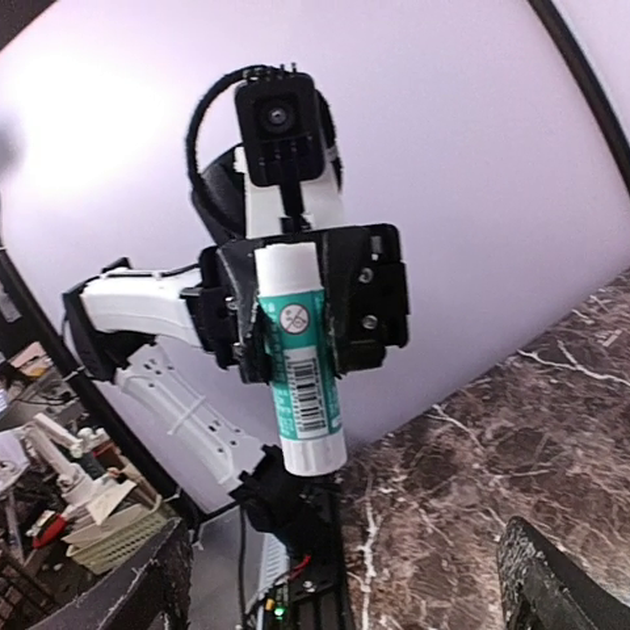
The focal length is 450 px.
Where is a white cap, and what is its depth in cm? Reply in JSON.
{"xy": [286, 268], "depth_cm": 14.7}
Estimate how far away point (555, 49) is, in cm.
62.7
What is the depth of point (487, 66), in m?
0.625
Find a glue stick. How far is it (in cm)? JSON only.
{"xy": [305, 390], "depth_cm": 15.0}
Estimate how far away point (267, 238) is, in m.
0.211
